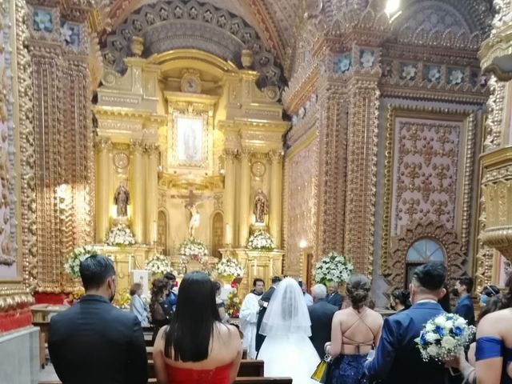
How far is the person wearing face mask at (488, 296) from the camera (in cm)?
515.2
